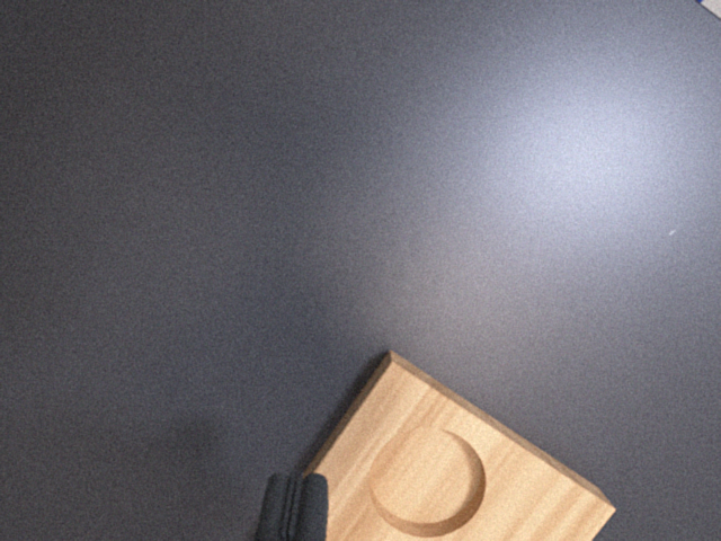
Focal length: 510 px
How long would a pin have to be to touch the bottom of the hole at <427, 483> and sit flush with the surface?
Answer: 0.9 centimeters
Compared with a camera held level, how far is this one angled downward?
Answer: 83 degrees
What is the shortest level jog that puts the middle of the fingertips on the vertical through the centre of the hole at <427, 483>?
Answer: 4.9 centimeters
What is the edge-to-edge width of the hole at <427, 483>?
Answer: 4.2 centimeters
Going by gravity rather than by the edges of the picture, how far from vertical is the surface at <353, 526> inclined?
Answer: 90 degrees
